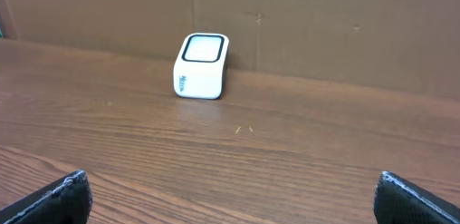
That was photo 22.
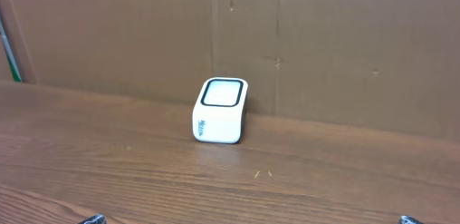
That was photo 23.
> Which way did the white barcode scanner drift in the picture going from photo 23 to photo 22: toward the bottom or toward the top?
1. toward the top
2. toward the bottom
1
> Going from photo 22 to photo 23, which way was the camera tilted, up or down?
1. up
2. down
1
